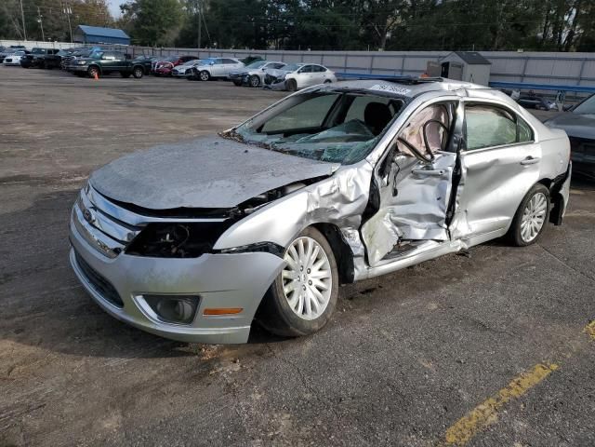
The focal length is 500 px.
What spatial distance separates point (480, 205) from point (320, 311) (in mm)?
2024

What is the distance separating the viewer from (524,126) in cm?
500

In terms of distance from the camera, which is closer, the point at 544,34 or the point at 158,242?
the point at 158,242

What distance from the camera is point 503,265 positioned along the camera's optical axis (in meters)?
4.74

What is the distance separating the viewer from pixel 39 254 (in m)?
4.46

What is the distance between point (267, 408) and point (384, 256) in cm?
151

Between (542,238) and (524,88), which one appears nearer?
(542,238)

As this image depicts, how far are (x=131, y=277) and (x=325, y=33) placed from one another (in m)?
65.1

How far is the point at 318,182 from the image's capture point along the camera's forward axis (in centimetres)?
323

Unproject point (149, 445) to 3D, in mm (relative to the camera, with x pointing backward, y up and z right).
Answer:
(-2355, -1050, -702)

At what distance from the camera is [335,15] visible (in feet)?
202

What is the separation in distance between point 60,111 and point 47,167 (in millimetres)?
7707

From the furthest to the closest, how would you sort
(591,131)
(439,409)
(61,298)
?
(591,131), (61,298), (439,409)

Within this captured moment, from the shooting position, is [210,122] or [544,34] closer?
[210,122]

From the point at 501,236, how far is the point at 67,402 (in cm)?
409

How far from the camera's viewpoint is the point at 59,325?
131 inches

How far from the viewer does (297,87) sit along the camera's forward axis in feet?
93.9

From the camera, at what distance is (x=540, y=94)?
90.4ft

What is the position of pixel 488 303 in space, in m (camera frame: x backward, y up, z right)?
(-3.98, -0.64, 1.53)

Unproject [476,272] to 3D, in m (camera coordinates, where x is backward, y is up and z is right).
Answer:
(-4.56, -0.45, 1.64)

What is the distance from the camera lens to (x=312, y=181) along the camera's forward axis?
323 centimetres

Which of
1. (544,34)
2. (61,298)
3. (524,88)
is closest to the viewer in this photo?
(61,298)

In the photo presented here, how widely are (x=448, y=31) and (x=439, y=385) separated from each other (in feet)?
195
